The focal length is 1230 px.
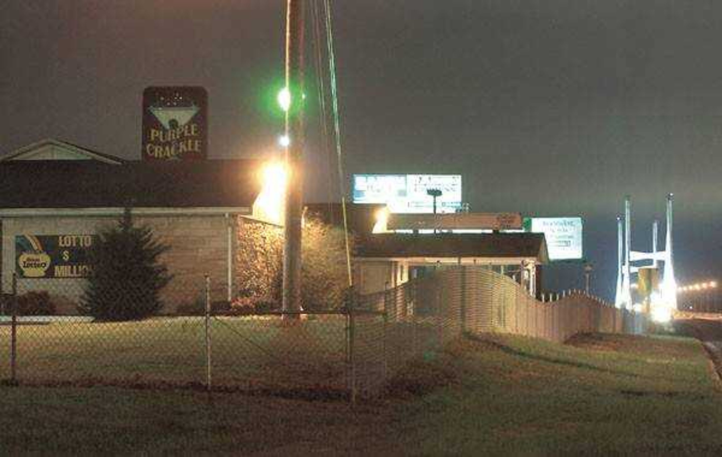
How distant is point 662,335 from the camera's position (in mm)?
52969

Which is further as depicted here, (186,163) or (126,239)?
(186,163)

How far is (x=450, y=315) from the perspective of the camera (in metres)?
24.3

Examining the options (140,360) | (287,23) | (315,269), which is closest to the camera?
(140,360)

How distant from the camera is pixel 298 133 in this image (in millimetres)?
26031

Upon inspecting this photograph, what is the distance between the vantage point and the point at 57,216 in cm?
3719

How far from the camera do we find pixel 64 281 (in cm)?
3719

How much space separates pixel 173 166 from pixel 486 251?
50.1 feet

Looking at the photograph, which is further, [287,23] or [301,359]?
[287,23]

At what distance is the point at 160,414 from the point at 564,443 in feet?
14.8

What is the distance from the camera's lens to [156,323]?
28.1 meters

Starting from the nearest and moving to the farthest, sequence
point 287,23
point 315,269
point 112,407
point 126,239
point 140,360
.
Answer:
point 112,407
point 140,360
point 287,23
point 126,239
point 315,269

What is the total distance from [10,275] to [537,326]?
1568 centimetres

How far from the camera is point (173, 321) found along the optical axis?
95.7ft

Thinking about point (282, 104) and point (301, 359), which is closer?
point (301, 359)

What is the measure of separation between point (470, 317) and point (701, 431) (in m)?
12.4

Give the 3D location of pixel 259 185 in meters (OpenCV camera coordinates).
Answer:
(-3.20, -1.34, 38.81)

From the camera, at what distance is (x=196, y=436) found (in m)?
12.9

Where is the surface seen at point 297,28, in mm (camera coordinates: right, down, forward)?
(-1315, -4167, 25594)

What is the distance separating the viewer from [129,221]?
114 feet

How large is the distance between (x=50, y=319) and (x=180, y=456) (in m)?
22.3

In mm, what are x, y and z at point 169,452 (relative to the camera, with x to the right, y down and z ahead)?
(-1856, 2172, 11938)

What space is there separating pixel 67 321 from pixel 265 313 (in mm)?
16452
